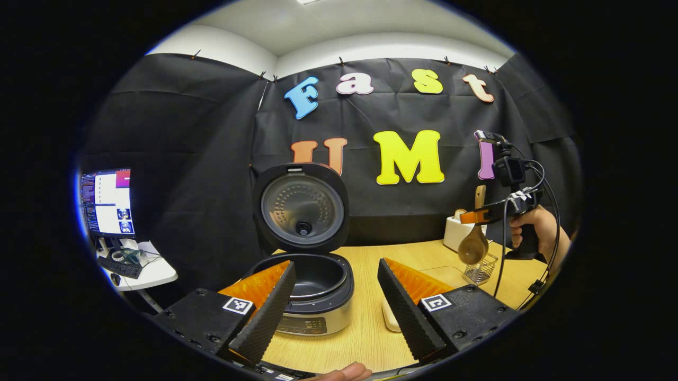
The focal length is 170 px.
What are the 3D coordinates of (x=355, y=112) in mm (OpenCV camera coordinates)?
(98, -496, 822)

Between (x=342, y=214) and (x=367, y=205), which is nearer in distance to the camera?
(x=342, y=214)

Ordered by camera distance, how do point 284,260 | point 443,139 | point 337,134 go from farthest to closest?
1. point 337,134
2. point 443,139
3. point 284,260

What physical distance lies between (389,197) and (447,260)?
434 millimetres

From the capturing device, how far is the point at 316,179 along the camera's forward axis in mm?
336

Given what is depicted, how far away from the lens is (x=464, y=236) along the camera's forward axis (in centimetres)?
50.7

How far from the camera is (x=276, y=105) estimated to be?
0.946m

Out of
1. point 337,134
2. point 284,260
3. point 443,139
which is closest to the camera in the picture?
point 284,260

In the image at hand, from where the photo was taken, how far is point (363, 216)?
32.30 inches

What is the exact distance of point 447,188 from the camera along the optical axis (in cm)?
69.8

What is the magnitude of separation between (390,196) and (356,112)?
542 mm

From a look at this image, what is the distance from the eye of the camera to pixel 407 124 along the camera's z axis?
735mm

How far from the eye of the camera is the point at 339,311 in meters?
0.195

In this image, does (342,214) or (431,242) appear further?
(431,242)

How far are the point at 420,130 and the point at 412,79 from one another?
394mm

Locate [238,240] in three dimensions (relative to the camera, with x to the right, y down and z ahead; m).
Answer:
(-0.564, 0.313, 0.793)

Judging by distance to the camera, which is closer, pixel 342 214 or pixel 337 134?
pixel 342 214

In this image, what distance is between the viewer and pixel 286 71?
954mm

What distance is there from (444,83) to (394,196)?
0.832m

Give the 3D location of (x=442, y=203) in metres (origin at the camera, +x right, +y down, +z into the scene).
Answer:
(0.519, 0.068, 0.714)

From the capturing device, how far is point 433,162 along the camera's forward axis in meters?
0.710

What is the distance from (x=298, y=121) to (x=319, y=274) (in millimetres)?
933
